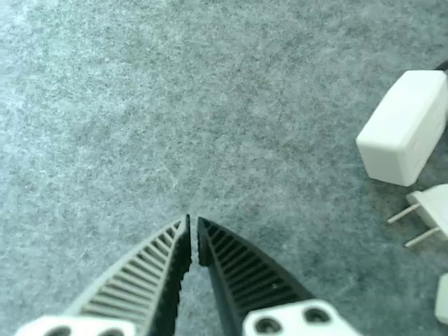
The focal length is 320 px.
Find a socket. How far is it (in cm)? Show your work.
Location: (406, 127)
Edge pixels: (375, 179), (436, 71)
Size in the image = √((436 - 375)² + (179 - 71)²) = 124 px
Real size ≈ 5.6 cm
Distance = focal length × real size / size in the image = 320 × 5.6 / 124 = 14.5 cm
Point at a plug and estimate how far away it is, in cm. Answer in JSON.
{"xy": [427, 213], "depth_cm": 14.3}
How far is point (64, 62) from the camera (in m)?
0.186
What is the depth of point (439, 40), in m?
0.183
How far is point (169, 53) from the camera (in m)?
0.186
